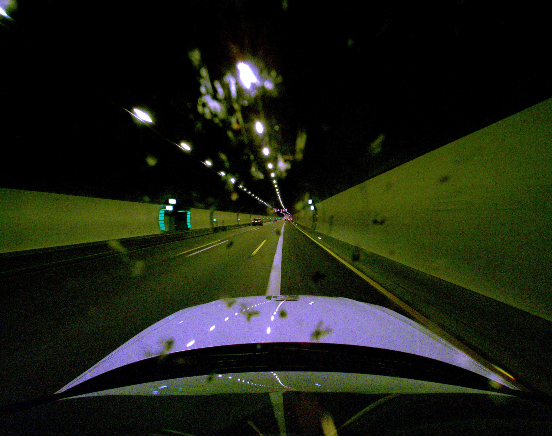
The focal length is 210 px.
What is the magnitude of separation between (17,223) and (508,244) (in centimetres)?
1786

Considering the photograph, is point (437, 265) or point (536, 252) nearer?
point (536, 252)

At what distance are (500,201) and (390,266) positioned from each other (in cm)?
308

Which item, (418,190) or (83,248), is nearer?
(418,190)

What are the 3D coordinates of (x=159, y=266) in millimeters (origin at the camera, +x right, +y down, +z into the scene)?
(-3544, 1433, 6101)

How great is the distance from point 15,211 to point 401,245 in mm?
17024

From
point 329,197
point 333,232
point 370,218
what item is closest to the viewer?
point 370,218

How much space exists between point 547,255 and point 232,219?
5096cm

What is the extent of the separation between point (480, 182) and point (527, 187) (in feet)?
2.67

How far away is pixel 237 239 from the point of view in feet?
46.6

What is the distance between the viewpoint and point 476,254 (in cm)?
394

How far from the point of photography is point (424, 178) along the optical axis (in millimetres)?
5466

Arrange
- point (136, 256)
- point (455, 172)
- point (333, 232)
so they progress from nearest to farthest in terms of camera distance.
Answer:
point (455, 172) → point (136, 256) → point (333, 232)

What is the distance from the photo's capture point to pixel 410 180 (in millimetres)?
6048

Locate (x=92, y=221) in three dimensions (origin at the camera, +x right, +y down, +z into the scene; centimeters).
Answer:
(-1270, 32, 1397)

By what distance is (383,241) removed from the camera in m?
7.51

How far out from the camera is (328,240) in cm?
1364

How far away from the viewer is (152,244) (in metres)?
10.7

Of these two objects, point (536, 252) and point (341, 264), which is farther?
point (341, 264)

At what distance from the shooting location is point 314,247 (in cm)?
1070

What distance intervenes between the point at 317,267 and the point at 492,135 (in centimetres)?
475

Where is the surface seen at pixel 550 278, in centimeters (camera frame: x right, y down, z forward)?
(369, 83, 281)

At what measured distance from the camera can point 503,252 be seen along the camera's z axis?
3474mm
